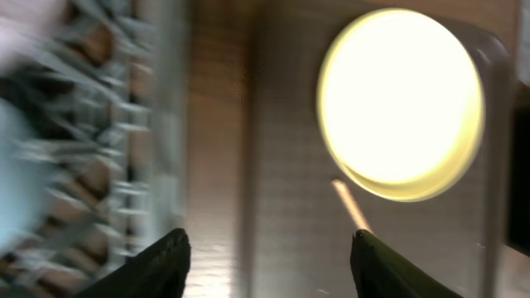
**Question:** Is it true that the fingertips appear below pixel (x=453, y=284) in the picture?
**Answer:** No.

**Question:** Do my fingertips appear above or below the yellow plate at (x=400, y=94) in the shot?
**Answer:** In the shot, the fingertips are below the yellow plate at (x=400, y=94).

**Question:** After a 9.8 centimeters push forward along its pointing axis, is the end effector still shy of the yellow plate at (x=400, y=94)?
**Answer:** Yes

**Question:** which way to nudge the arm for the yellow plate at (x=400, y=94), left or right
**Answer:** Hmm, right.

